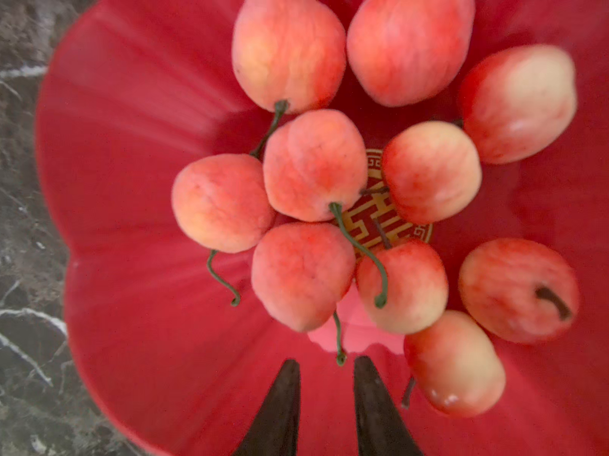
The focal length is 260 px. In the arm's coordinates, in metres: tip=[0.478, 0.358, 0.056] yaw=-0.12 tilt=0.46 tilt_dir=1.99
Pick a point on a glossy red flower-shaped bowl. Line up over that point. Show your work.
Glossy red flower-shaped bowl: at (143, 103)
Spot straight below the gripper: (345, 328)
Gap right in the picture ≈ -0.081 m
Gap up in the picture ≈ 0.098 m
Picture right, in the arm's axes = (cos(yaw), sin(yaw)) = (cos(-0.12), sin(-0.12)) = (0.993, -0.120)
Picture up, in the arm's axes = (-sin(yaw), cos(yaw)) = (0.120, 0.993)
Move = gap right × picture right + gap up × picture up = -0.081 × (0.993, -0.120) + 0.098 × (0.120, 0.993) = (-0.069, 0.107) m
New position = tip + move = (0.478, 0.358) + (-0.069, 0.107) = (0.409, 0.465) m
Length of the move = √((-0.069)² + 0.107²) = 0.127 m
Already lined up (within 0.02 m)? 0.127 ≥ 0.02, so no
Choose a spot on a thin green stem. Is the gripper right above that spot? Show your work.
Thin green stem: at (336, 208)
Spot straight below the gripper: (345, 328)
Gap right in the picture ≈ 0.002 m
Gap up in the picture ≈ 0.058 m
Picture right, in the arm's axes = (cos(yaw), sin(yaw)) = (cos(-0.12), sin(-0.12)) = (0.993, -0.120)
Picture up, in the arm's axes = (-sin(yaw), cos(yaw)) = (0.120, 0.993)
Move = gap right × picture right + gap up × picture up = 0.002 × (0.993, -0.120) + 0.058 × (0.120, 0.993) = (0.009, 0.057) m
New position = tip + move = (0.478, 0.358) + (0.009, 0.057) = (0.487, 0.415) m
Length of the move = √(0.009² + 0.057²) = 0.058 m
Lined up (within 0.02 m)? 0.058 ≥ 0.02, so no
